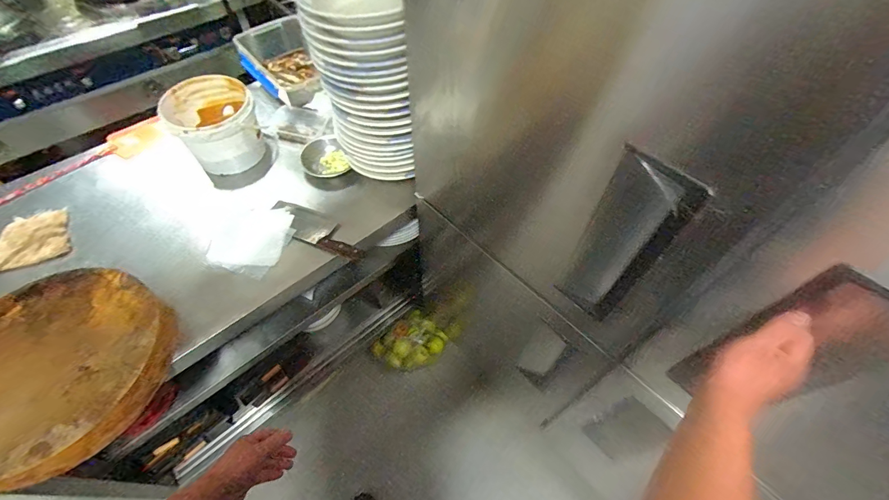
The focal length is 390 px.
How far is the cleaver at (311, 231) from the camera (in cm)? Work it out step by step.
Opposite edges: (271, 207), (363, 256)
Real span ≈ 27.6 cm
Span in pixels = √((363 - 271)² + (256 - 207)²) = 104 px
Distance from the camera = focal length × real span / span in pixels = 390 × 27.6 / 104 = 103.5 cm
